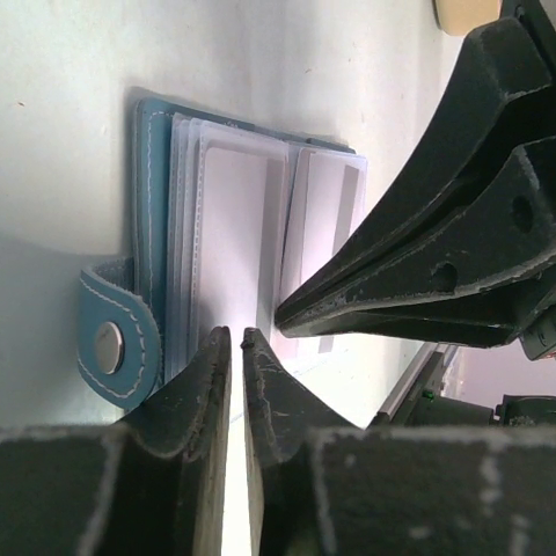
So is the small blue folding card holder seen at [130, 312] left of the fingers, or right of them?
Left, that's it.
